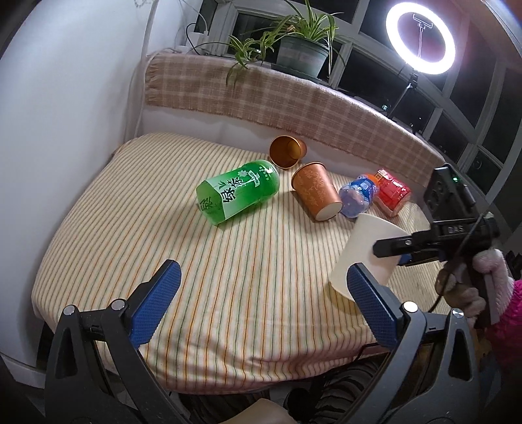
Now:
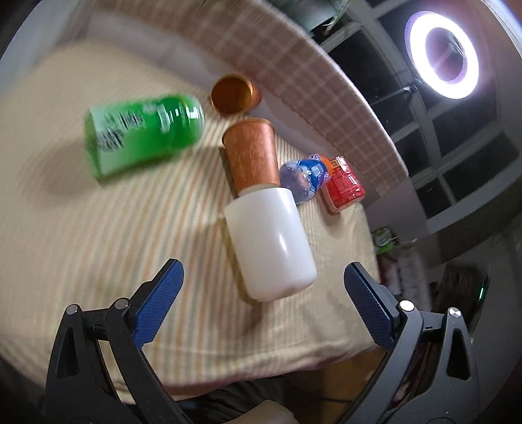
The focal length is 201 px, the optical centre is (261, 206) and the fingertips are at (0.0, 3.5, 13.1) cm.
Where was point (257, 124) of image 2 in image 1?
[312, 166]
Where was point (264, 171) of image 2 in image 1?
[328, 196]
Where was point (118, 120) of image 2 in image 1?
[227, 183]
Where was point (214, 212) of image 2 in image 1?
[302, 232]
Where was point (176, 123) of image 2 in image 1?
[262, 179]
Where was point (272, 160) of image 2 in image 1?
[331, 187]
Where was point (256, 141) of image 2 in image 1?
[316, 177]
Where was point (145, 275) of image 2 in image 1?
[267, 280]
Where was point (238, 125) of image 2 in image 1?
[299, 171]
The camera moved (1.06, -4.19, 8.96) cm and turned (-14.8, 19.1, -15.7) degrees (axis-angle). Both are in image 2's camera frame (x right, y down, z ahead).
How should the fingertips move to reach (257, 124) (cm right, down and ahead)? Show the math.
Match in image 1: (312, 166)
Lens distortion: small
With the camera's turn undone = (312, 166) rotated by (14.8, -19.1, 15.7) degrees = (262, 118)
Parallax in y = 118 - 124 = -6 px, too small to triangulate
Estimated depth ~ 23.3 cm
Right of the camera ~ -0.5 cm
Down from the camera ~ -10.1 cm
From the fingertips = (right, down, depth) - fingertips = (-0.5, -10.1, 23.3) - (0.0, 3.5, 13.1) = (-0.5, -13.6, 10.2) cm
Is that point where the fingertips would close? no
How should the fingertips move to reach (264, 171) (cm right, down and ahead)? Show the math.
Match in image 1: (328, 196)
Lens distortion: small
With the camera's turn undone = (328, 196) rotated by (14.8, -19.1, 15.7) degrees = (268, 154)
Parallax in y = 154 - 171 = -17 px
Pixels from centre = 154 - 206 = -52 px
Depth = (focal length * move down - pixels from centre * move ahead) / parallax = (201 * (-4.19) - (-52) * 8.96) / (-17) = (-842.19 - (-465.92)) / (-17) = -376.27 / (-17) = 22.1 cm
Right of the camera = (x - centre x) * depth / focal length = (264 - 261) * 22.1 / 201 = 0.3 cm
Down from the camera = (y - centre y) * depth / focal length = (171 - 206) * 22.1 / 201 = -3.8 cm
From the fingertips = (right, down, depth) - fingertips = (0.3, -3.8, 22.1) - (0.0, 3.5, 13.1) = (0.3, -7.3, 9.0) cm
Is that point where the fingertips would close? no
